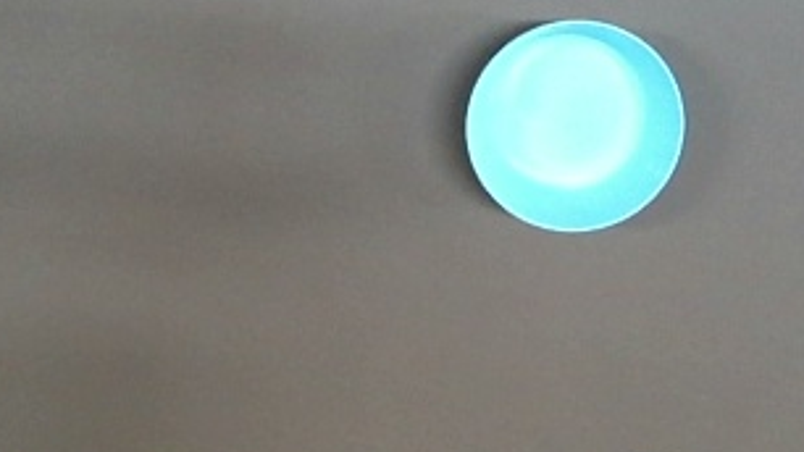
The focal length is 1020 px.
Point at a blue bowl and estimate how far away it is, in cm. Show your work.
Location: (576, 109)
Endpoints: (466, 126), (684, 126)
Size in the image = 684 - 466 = 218 px
True size ~ 12.2 cm
Distance from the camera = focal length * true size / size in the image = 1020 * 12.2 / 218 = 57.1 cm
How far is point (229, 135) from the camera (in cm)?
61.4
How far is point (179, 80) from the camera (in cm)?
60.9
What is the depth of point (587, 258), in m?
0.62
